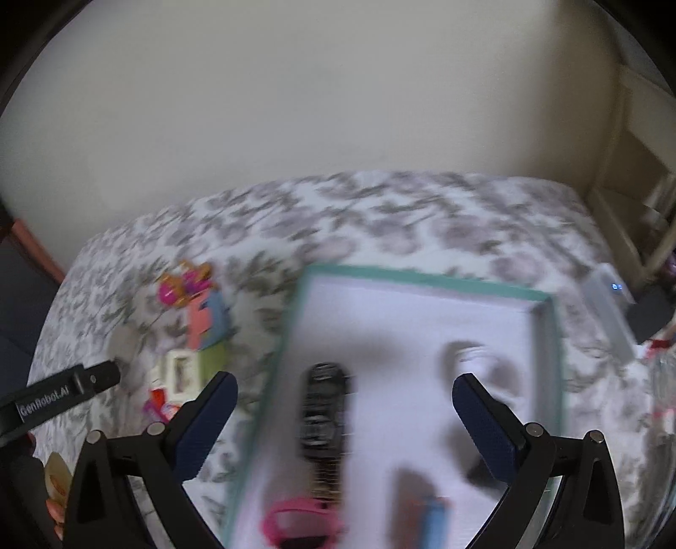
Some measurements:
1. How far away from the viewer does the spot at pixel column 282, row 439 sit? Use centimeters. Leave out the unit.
18.4
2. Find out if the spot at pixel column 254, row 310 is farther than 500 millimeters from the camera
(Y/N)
N.
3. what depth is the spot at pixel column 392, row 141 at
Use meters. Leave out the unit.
0.329
